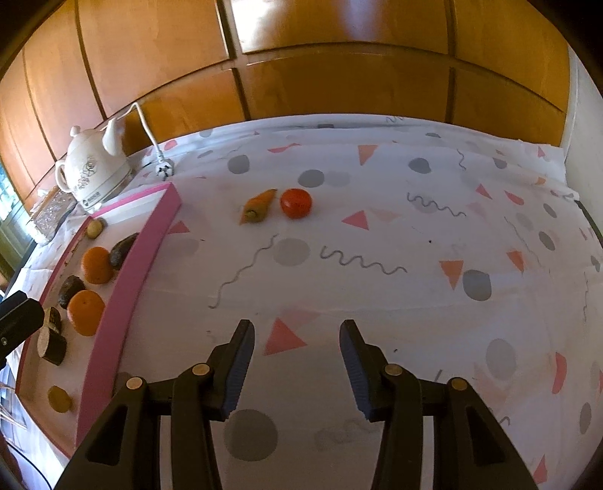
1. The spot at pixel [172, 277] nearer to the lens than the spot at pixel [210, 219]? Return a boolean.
true
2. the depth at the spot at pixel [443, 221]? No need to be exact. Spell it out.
nineteen centimetres
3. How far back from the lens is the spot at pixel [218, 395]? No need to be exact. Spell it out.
seven centimetres
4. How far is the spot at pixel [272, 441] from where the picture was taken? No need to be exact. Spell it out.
ten centimetres
